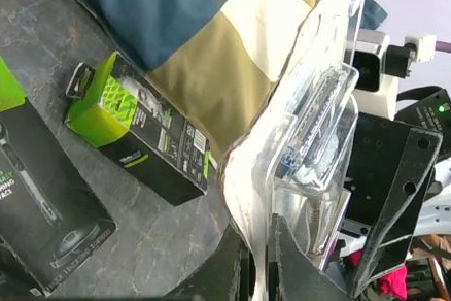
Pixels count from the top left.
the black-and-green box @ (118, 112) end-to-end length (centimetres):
20.4
